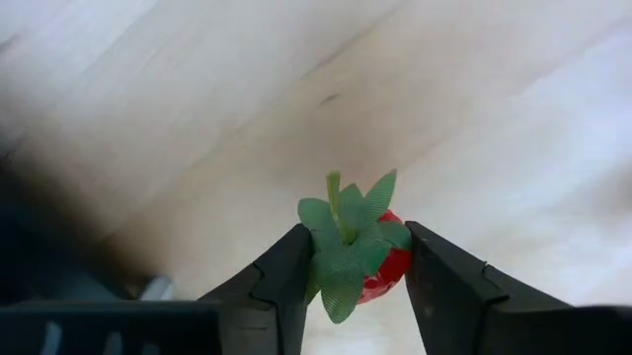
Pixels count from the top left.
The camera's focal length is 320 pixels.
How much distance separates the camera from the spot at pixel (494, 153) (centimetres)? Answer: about 11.6 cm
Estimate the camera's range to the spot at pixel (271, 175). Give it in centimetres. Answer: about 12.1 cm
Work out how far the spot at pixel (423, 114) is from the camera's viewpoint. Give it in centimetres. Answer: about 11.1 cm
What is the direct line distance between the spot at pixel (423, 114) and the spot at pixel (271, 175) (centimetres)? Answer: about 5.9 cm
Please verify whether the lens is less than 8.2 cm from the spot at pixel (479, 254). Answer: no
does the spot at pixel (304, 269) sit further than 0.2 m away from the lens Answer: no
